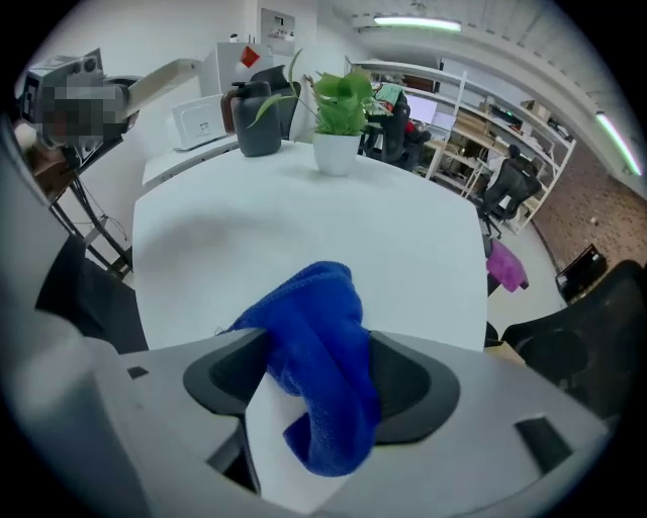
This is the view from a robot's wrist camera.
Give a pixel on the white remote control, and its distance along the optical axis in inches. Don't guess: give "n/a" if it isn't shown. n/a
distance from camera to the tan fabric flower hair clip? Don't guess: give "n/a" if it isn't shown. n/a
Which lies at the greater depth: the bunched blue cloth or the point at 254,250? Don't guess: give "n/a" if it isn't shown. The point at 254,250
